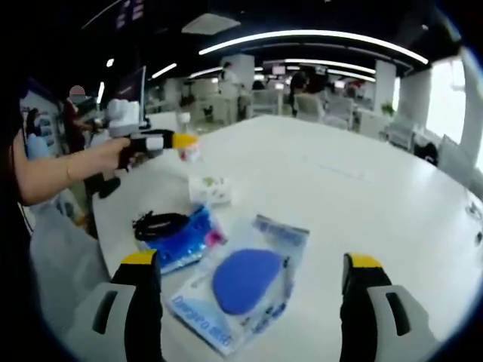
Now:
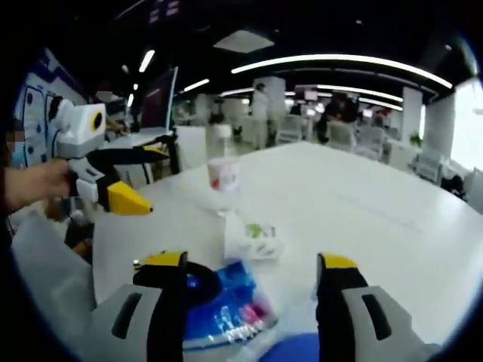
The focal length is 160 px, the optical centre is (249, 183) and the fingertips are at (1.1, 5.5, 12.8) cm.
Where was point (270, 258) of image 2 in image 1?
[224, 201]
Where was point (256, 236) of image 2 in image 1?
[209, 185]
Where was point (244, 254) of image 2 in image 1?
[205, 200]
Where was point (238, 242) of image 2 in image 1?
[198, 190]
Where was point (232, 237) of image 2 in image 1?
[193, 188]
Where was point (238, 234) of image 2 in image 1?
[197, 185]
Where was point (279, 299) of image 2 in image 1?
[230, 228]
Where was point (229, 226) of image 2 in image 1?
[191, 183]
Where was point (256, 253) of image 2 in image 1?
[212, 197]
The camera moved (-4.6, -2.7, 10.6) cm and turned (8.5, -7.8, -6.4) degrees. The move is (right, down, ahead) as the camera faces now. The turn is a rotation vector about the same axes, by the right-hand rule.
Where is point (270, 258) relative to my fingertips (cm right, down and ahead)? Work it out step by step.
Same point in image 1: (224, 201)
Lens distortion: too large to triangulate
Depth ≈ 21.1 cm
Right of the camera ≈ 3.0 cm
Down from the camera ≈ 10.7 cm
Offset = (right, down, depth) − fingertips = (3.0, 10.7, 21.1) − (1.1, 5.5, 12.8) = (1.9, 5.2, 8.3) cm
If I closed now, would that point be between the fingertips? no
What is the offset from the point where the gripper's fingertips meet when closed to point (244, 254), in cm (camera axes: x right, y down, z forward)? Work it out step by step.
Same point in image 1: (205, 200)
Lens distortion: too large to triangulate
Depth ≈ 19.2 cm
Right of the camera ≈ -0.6 cm
Down from the camera ≈ 9.1 cm
Offset = (right, down, depth) − fingertips = (-0.6, 9.1, 19.2) − (1.1, 5.5, 12.8) = (-1.7, 3.6, 6.4) cm
If I closed now, would that point be between the fingertips? no
